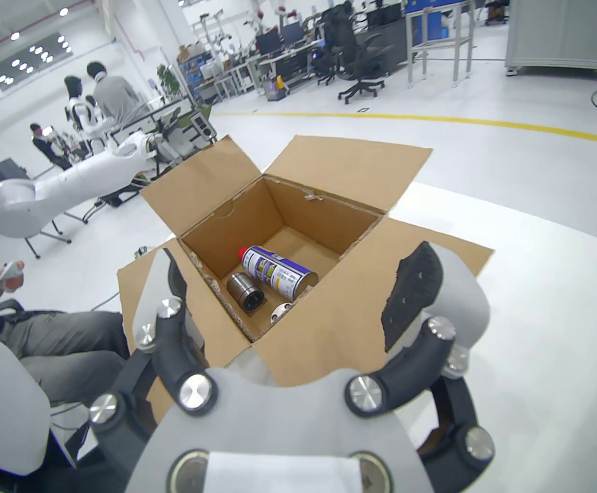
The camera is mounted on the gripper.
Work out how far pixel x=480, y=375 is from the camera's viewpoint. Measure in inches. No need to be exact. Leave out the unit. 11
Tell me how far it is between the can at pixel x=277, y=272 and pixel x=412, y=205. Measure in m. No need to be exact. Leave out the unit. 0.35
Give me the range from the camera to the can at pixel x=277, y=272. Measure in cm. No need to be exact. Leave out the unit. 40
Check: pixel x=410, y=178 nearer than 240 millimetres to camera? No
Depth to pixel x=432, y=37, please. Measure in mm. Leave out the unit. 2848
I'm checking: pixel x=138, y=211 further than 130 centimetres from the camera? Yes
